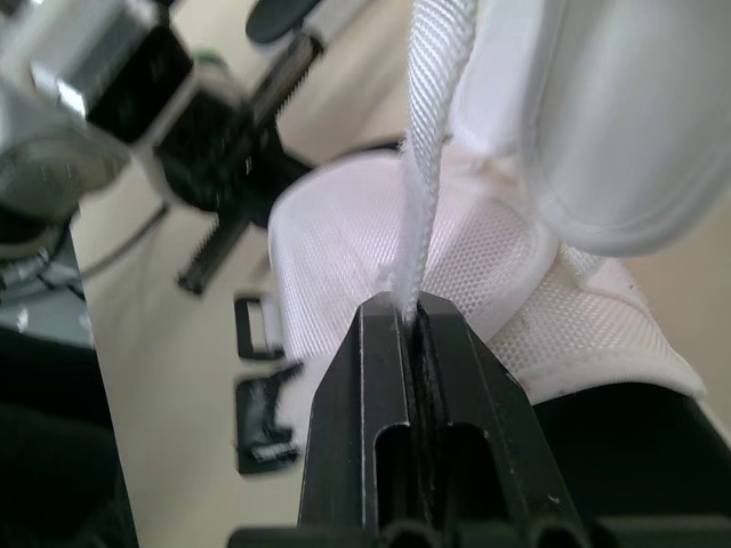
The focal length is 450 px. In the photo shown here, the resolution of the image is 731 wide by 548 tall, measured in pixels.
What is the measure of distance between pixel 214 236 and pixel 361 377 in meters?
0.173

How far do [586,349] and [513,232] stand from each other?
0.034 meters

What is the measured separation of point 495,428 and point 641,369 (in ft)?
0.161

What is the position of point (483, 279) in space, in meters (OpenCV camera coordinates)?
(0.029, 0.000, 0.108)

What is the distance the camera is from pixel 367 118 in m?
0.238

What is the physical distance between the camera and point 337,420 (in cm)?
6.1

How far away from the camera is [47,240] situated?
296 millimetres

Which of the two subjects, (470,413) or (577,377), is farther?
(577,377)

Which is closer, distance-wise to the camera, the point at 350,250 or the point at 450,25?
the point at 450,25

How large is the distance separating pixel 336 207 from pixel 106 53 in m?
0.085

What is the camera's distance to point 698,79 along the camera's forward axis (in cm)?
8.6

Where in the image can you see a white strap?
(440,137)

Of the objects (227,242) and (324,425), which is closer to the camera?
(324,425)

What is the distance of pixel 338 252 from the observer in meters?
0.139

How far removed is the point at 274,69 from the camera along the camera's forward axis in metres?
0.186

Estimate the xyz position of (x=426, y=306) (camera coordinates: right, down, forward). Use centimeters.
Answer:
(1.1, 0.5, 7.9)

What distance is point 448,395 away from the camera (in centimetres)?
6.3

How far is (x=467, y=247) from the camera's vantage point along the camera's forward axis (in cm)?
11.5
